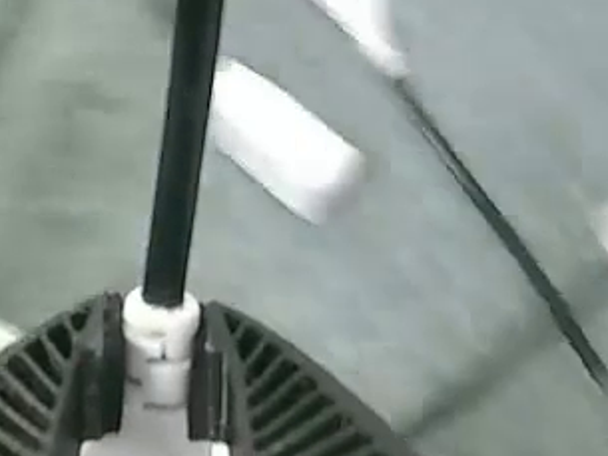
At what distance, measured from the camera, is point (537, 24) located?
0.352 metres

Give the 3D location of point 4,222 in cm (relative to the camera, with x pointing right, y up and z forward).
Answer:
(-9.9, 0.2, 29.2)

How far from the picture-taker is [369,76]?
333 millimetres

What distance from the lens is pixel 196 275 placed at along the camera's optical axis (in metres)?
0.297

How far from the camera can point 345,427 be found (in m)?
0.103

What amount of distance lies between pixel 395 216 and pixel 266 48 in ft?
0.256

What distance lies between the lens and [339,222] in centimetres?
31.2

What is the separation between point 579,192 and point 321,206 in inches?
3.70

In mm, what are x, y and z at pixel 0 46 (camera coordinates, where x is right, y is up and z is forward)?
(-108, 65, 310)

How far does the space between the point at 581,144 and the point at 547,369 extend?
8.5cm

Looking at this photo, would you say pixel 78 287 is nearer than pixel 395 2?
Yes

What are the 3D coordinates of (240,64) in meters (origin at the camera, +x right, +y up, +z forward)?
(-0.023, 0.060, 0.324)

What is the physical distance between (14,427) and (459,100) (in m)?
0.263

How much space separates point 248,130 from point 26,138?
0.253ft

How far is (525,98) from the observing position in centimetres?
34.1

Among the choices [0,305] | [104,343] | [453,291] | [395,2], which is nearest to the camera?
[104,343]

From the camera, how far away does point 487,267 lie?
317mm

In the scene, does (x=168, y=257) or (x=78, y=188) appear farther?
(x=78, y=188)

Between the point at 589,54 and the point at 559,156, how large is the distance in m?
0.046

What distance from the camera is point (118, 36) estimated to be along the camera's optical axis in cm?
32.0

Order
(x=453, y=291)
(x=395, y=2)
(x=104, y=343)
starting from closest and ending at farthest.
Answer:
(x=104, y=343) < (x=453, y=291) < (x=395, y=2)

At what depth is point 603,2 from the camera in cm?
36.0

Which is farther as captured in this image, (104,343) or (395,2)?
(395,2)
